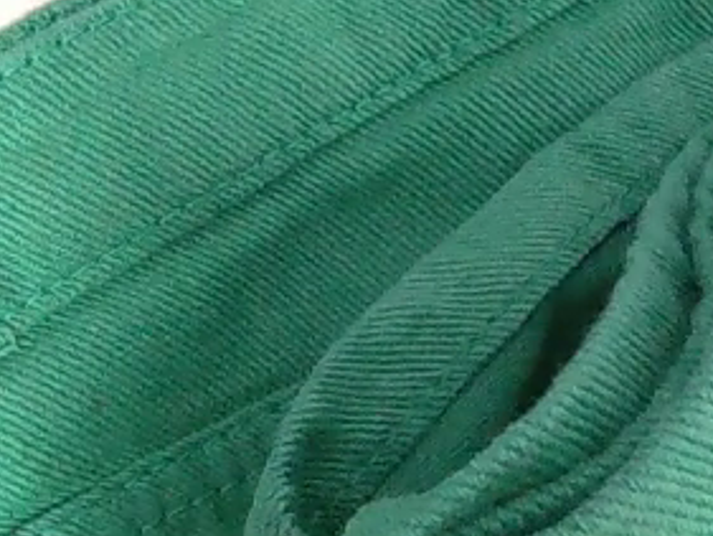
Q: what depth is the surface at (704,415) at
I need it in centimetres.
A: 9.4 centimetres
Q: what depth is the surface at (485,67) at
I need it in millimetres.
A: 160 millimetres
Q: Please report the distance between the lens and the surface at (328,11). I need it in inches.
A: 6.1 inches
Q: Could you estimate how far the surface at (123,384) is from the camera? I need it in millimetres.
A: 147 millimetres
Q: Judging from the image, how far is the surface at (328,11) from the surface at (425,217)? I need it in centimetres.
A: 3.6 centimetres
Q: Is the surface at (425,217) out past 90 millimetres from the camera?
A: yes
